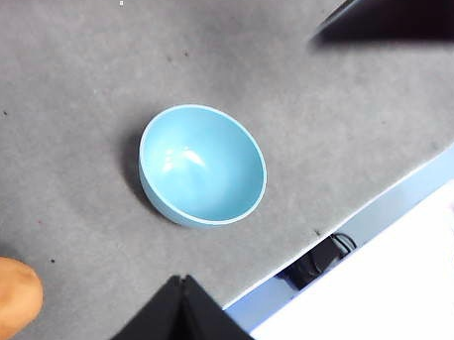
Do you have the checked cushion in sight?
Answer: No.
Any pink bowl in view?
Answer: No.
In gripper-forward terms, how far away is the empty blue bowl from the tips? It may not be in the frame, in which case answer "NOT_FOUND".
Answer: 0.336 m.
